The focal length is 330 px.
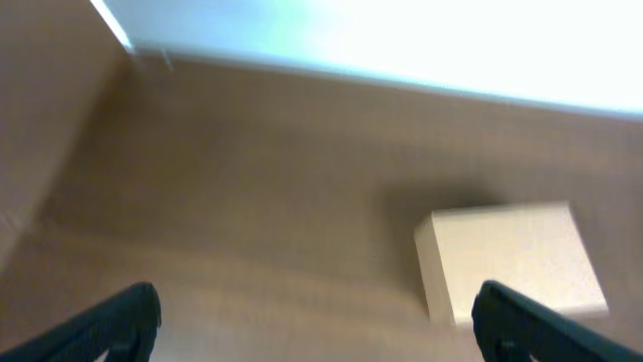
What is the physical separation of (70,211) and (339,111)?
52.3 cm

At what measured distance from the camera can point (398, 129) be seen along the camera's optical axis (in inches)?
25.13

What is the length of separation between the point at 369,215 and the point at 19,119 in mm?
592

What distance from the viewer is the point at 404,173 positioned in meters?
0.599

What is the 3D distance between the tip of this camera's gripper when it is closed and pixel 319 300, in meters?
0.439

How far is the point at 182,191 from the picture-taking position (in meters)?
0.584

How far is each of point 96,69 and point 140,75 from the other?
0.077m

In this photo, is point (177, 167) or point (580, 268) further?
point (177, 167)

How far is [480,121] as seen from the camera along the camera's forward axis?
64.6cm

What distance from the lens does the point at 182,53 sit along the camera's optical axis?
72.1cm

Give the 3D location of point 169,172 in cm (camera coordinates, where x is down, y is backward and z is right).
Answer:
(-1.8, -60.1, -28.4)

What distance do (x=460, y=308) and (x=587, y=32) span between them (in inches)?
18.84

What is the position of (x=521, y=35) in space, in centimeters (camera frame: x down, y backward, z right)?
(-24.4, -54.0, 33.3)

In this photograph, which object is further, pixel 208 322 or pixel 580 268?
pixel 208 322

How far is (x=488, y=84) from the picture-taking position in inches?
25.61

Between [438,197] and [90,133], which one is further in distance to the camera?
[90,133]

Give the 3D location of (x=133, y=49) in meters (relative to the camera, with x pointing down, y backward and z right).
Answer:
(-0.297, -0.727, -0.427)

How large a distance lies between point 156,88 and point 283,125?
28.9 cm

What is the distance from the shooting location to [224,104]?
664 mm

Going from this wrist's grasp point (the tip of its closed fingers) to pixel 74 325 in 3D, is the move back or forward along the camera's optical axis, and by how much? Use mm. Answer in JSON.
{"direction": "back", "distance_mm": 29}

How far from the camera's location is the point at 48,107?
0.564 m

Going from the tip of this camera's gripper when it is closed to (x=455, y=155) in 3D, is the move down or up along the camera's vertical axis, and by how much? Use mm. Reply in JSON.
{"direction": "up", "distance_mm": 84}

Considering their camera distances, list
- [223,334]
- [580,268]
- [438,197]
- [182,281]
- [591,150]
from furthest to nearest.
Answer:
1. [591,150]
2. [438,197]
3. [182,281]
4. [223,334]
5. [580,268]

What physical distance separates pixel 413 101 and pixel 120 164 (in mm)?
584

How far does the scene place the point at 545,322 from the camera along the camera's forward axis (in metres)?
0.068

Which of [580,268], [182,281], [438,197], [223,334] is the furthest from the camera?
[438,197]

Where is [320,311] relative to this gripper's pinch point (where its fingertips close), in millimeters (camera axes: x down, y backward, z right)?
(165, -406, -2)
